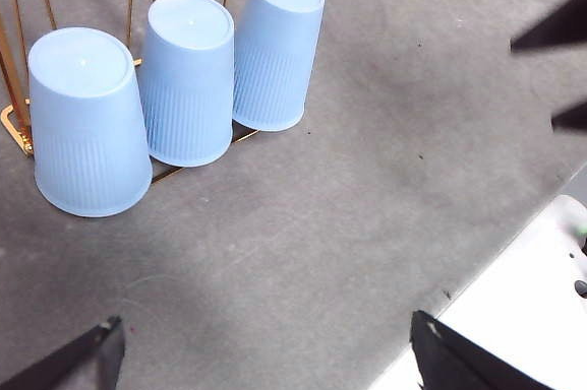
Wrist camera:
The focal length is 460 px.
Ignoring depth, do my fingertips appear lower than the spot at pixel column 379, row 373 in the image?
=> No
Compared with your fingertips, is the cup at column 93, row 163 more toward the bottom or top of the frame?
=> Top
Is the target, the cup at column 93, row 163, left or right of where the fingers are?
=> Left
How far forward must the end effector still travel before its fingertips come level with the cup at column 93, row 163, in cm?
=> 17.8 centimetres
